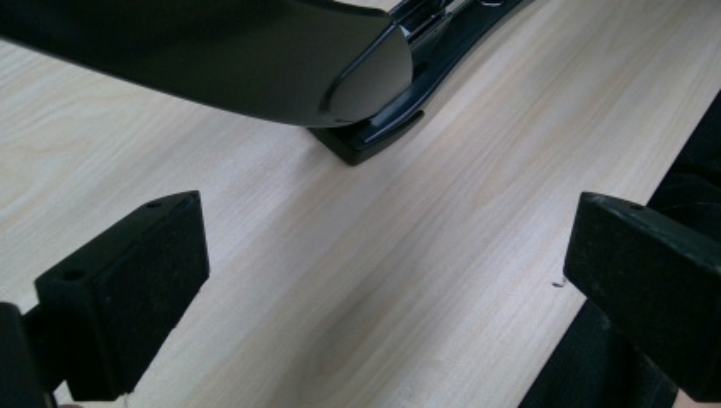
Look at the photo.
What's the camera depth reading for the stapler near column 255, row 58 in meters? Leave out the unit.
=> 0.081
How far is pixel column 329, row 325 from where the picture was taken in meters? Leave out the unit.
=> 0.163
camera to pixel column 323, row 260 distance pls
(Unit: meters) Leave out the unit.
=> 0.172
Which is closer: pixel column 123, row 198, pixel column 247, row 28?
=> pixel column 247, row 28
